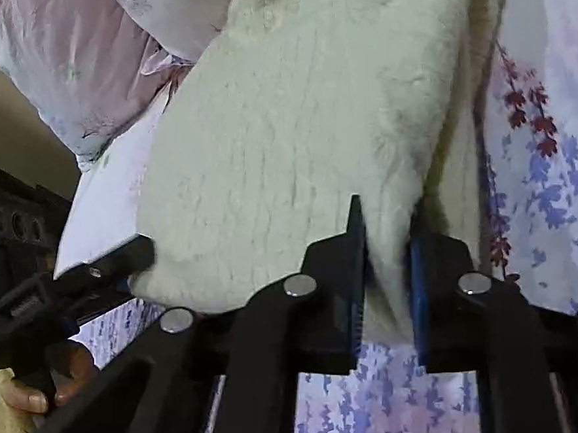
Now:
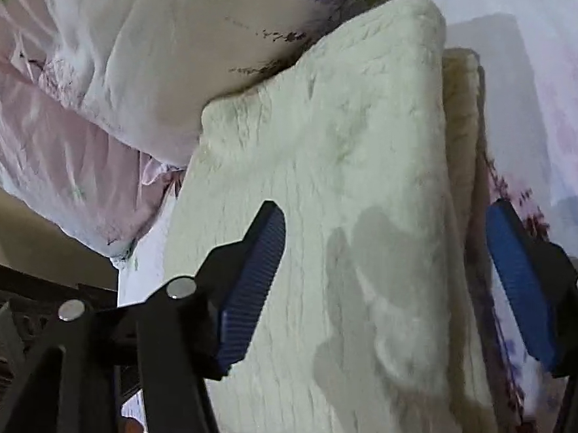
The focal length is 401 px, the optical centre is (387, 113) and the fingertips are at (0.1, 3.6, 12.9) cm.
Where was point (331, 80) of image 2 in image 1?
out of view
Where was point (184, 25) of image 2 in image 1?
out of view
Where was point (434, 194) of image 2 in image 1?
[455, 49]
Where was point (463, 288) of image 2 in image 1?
[473, 120]
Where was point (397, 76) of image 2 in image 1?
out of view
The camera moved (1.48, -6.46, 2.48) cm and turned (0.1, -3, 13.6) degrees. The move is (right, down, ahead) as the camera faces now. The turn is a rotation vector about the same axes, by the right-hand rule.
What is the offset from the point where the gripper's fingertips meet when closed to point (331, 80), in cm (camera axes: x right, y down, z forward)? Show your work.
Same point in image 1: out of view, so can't triangulate
Depth by eye ≈ 19.7 cm
Right of the camera = (x - centre x) · depth / focal length = (331 - 387) · 19.7 / 401 = -2.8 cm
Down from the camera = (y - centre y) · depth / focal length = (80 - 113) · 19.7 / 401 = -1.6 cm
From the fingertips = (right, down, depth) - fingertips = (-2.8, -1.6, 19.7) - (0.1, 3.6, 12.9) = (-2.9, -5.2, 6.8) cm
If I closed now, would that point be between the fingertips? no
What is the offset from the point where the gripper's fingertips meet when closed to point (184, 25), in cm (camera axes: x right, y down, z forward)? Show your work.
Same point in image 1: out of view, so can't triangulate
Depth by eye ≈ 21.9 cm
Right of the camera ≈ -12.5 cm
Down from the camera ≈ -5.4 cm
From the fingertips = (right, down, depth) - fingertips = (-12.5, -5.4, 21.9) - (0.1, 3.6, 12.9) = (-12.6, -9.0, 9.0) cm
If I closed now, would that point be between the fingertips? no
